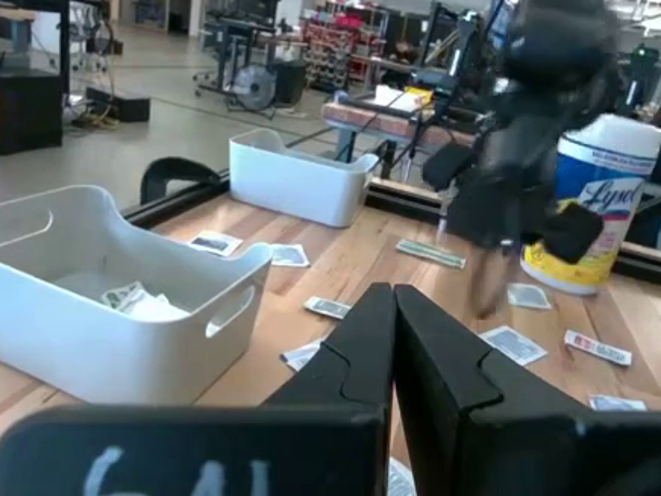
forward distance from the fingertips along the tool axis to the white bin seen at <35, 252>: 0.262 m
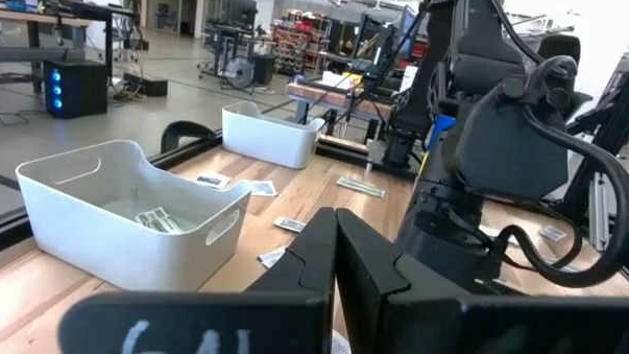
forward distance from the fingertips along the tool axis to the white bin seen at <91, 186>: 0.263 m
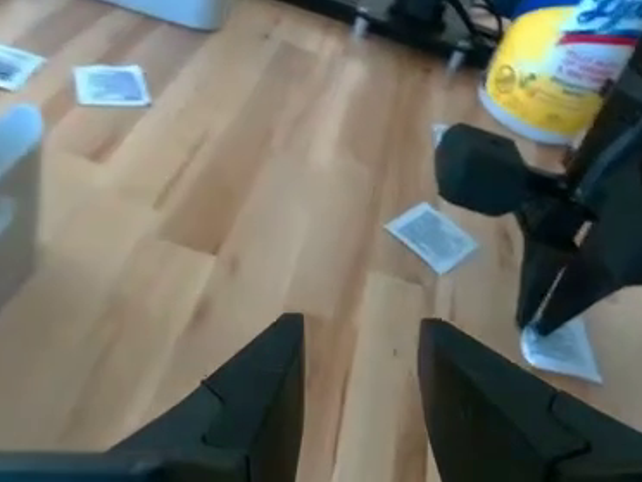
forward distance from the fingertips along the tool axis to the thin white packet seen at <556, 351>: 0.203 m
